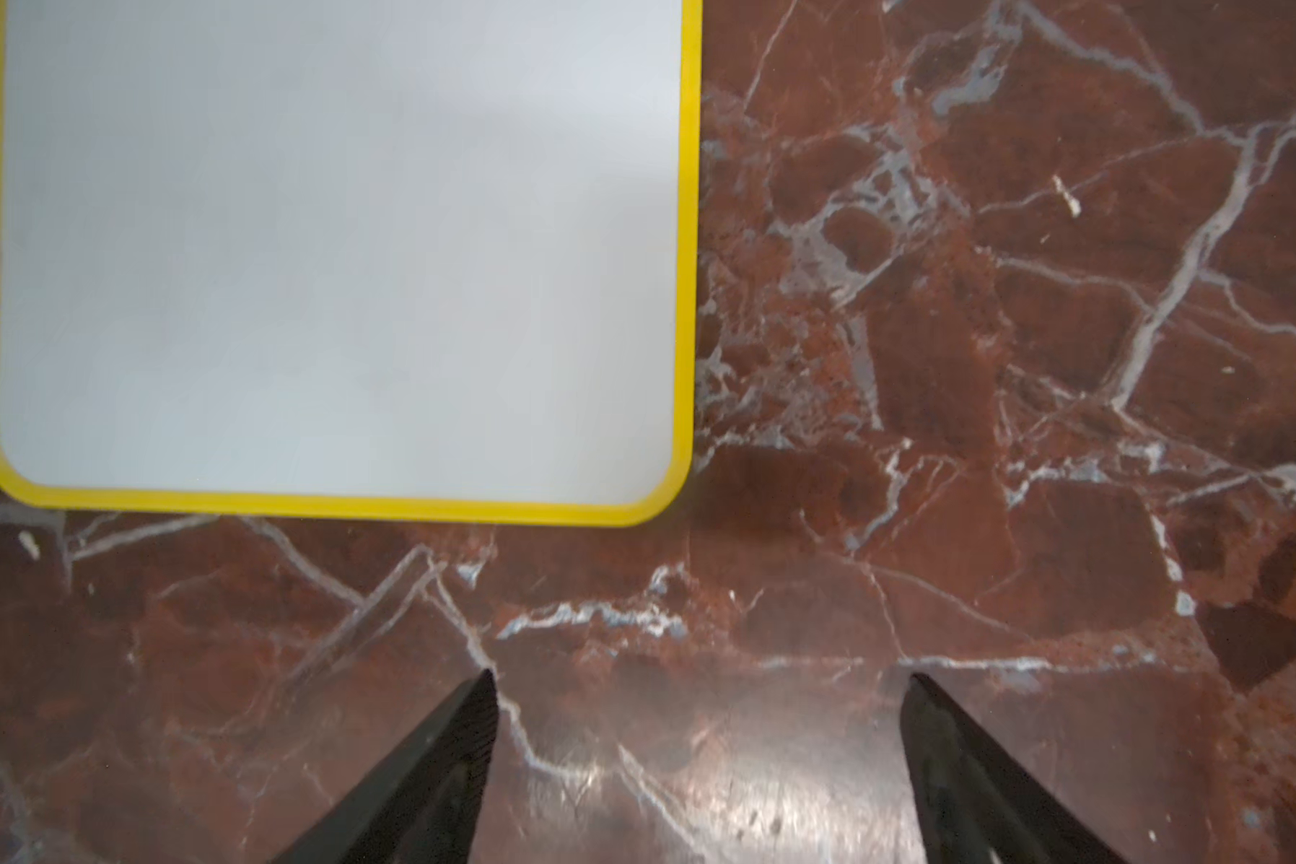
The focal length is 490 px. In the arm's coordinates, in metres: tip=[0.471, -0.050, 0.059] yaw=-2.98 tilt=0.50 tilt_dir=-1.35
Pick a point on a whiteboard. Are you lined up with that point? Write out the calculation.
Whiteboard: pixel (348, 216)
Going straight down, the gripper lands at: (694, 620)
Error right in the image ≈ -0.100 m
Error up in the image ≈ 0.109 m
Image right, in the arm's axes = (cos(yaw), sin(yaw)) = (cos(-2.98), sin(-2.98)) = (-0.987, -0.161)
Image up, in the arm's axes = (-sin(yaw), cos(yaw)) = (0.161, -0.987)
Move = error right · image right + error up · image up = -0.100 · (-0.987, -0.161) + 0.109 · (0.161, -0.987) = (0.116, -0.091) m
Goal = tip + move = (0.471, -0.050) + (0.116, -0.091) = (0.587, -0.141) m
Distance to move = √(0.116² + (-0.091)²) = 0.147 m
Lined up (within 0.02 m)? 0.147 ≥ 0.02, so no
